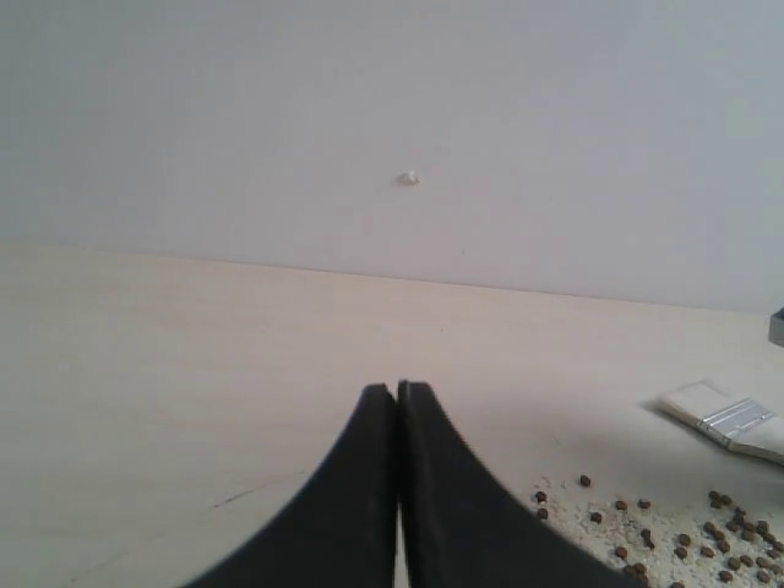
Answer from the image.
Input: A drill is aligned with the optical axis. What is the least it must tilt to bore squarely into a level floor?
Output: 65 degrees
